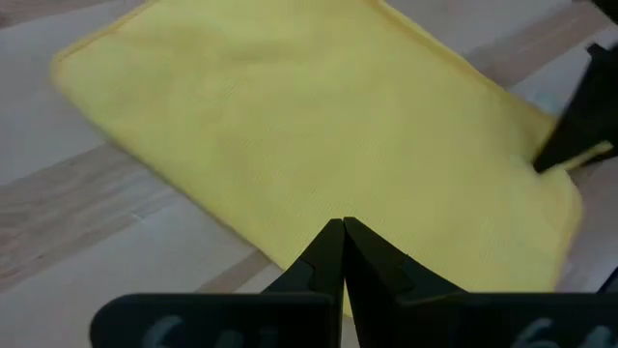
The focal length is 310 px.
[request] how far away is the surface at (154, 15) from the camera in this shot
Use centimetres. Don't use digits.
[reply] Nineteen centimetres.
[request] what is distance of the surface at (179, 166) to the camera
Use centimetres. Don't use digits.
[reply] Seventeen centimetres.
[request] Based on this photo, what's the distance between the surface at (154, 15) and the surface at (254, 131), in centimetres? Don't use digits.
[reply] Ten centimetres.
